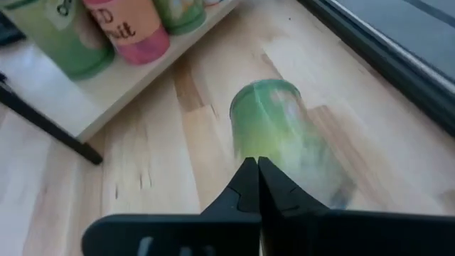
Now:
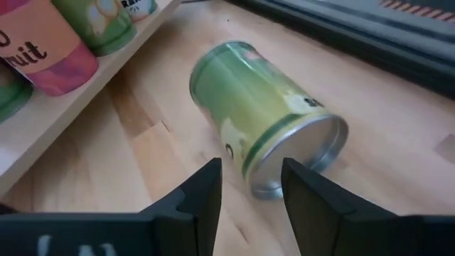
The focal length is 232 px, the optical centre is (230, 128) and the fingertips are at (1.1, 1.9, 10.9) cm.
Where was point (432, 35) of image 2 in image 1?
out of view
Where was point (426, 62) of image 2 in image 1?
[454, 111]
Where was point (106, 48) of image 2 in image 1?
[179, 30]
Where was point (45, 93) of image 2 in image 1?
[124, 61]
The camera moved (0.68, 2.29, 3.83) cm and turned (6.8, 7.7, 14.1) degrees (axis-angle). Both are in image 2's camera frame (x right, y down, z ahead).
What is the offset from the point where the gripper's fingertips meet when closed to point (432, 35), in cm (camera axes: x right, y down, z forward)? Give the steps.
Same point in image 1: out of view, so can't triangulate
Estimated depth ≈ 19.9 cm
Right of the camera ≈ 17.6 cm
Down from the camera ≈ -8.1 cm
Offset = (right, down, depth) − fingertips = (17.6, -8.1, 19.9) − (1.1, 1.9, 10.9) = (16.5, -10.0, 9.0) cm
Is that point where the fingertips would close? no
